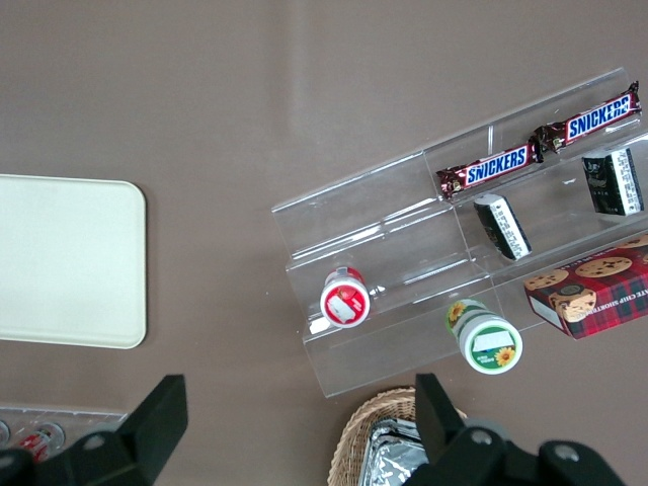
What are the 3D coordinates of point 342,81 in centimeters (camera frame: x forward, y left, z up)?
(55.2, -1.7, 21.8)

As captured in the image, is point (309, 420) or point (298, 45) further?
point (309, 420)

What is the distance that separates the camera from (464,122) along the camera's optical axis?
551 millimetres

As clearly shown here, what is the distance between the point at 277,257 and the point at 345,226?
11.0 cm

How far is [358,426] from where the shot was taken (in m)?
0.596

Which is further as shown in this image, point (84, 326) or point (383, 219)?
point (84, 326)

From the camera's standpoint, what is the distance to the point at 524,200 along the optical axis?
0.558 metres

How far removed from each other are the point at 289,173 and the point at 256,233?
0.099m

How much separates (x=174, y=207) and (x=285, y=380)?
0.308 meters

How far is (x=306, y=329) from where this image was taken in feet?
1.945

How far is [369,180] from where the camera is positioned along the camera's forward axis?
0.564 metres

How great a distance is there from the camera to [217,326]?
0.609 m

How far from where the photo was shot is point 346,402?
2.018 feet

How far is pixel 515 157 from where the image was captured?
47.5 cm

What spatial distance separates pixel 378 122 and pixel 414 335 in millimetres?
292

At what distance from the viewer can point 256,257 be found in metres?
0.592

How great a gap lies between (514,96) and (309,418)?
1.812 feet

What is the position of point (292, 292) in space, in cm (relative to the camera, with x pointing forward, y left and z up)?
(59.8, 5.7, -7.8)

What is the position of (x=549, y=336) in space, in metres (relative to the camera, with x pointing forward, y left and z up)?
(0.580, -0.314, -0.139)

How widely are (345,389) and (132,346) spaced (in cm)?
34.2

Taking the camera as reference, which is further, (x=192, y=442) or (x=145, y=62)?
(x=192, y=442)
